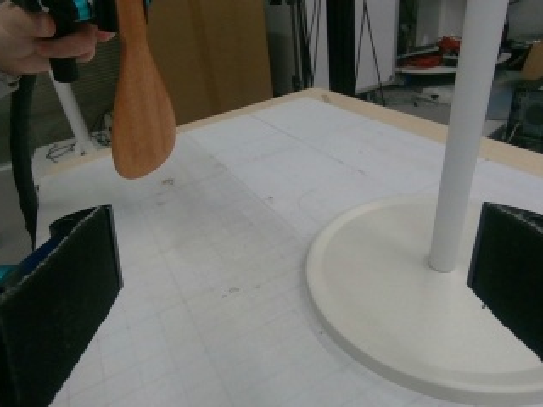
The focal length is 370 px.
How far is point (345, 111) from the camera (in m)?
0.644
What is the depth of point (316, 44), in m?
1.641
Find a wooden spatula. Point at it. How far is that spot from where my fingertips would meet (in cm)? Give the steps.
Where the fingertips would meet: pixel (283, 224), depth ≈ 11.2 cm
Wooden spatula: pixel (143, 114), depth ≈ 30.7 cm
Forward = object depth - fingertip depth = 30.7 - 11.2 = 19.5 cm
Right of the fingertips ≈ -10.1 cm
Down from the fingertips ≈ -8.0 cm
Straight-line distance = sqrt(forward^2 + right^2 + down^2) = sqrt(19.5^2 + (-10.1)^2 + (-8.0)^2) = 23.4 cm
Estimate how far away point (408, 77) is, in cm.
318.2
